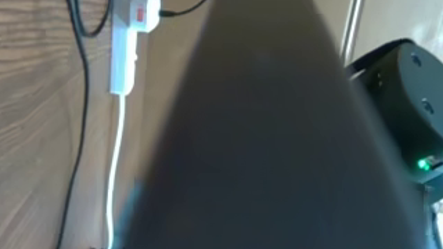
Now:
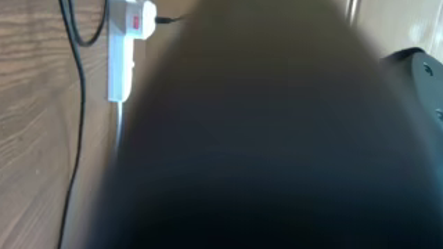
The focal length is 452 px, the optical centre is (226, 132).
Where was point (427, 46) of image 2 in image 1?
[429, 46]
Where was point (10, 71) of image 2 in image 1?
[14, 58]
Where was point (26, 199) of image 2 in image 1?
[28, 188]
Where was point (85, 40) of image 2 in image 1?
[89, 31]
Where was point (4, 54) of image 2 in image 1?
[9, 41]
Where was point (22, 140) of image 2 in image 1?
[25, 128]
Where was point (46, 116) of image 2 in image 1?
[49, 106]
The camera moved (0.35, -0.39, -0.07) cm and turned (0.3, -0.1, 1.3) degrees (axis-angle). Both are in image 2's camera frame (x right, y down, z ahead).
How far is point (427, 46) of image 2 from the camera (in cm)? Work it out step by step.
In image 1: (429, 46)
Lens distortion: small
Without the rotation = (429, 46) rotated by (-0.3, 0.1, -1.3) degrees = (428, 44)
Shift in y = 44 - 46 = -2 px, too small to triangulate
Depth by eye: about 100.5 cm
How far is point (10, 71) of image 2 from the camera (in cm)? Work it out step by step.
In image 1: (14, 58)
Lens distortion: small
Without the rotation = (14, 58) rotated by (-0.3, 0.1, -1.3) degrees = (14, 65)
Shift in y = 65 - 71 = -6 px, too small to triangulate
Depth by eye: about 33.1 cm
